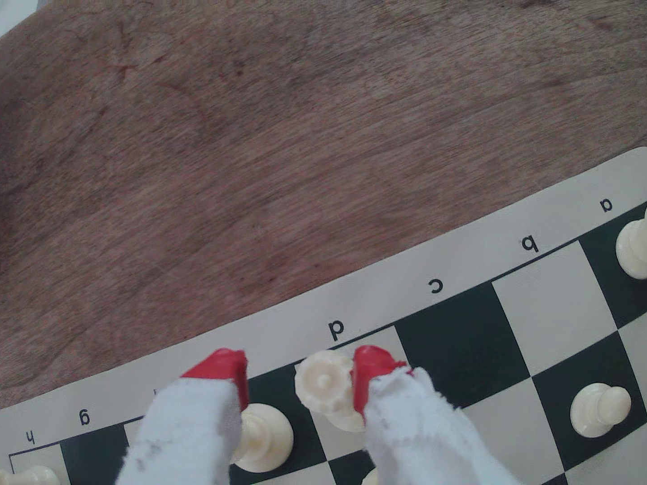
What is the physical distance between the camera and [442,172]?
0.667ft

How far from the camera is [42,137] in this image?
26.2 cm

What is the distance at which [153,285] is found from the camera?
215mm

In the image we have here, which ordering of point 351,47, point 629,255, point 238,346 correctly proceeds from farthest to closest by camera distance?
1. point 351,47
2. point 238,346
3. point 629,255

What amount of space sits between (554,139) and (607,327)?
7.7cm

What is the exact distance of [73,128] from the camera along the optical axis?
0.257 metres

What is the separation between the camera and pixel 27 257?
23.7 centimetres

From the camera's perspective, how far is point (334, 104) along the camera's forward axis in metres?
0.224

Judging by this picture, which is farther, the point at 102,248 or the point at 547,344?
the point at 102,248

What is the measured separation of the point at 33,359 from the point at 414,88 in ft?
0.674

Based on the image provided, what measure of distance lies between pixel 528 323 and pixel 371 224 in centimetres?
6.8

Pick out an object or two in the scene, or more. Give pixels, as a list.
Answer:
- queen (324,387)

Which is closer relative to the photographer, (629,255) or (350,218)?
(629,255)

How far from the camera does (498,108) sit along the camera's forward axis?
207 mm

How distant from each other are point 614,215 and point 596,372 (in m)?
0.059

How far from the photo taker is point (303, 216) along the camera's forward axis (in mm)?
210

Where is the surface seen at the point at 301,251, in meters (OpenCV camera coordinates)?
(-0.008, 0.003, 0.205)

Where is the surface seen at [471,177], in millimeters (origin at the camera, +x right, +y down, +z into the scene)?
(55, -25, 200)
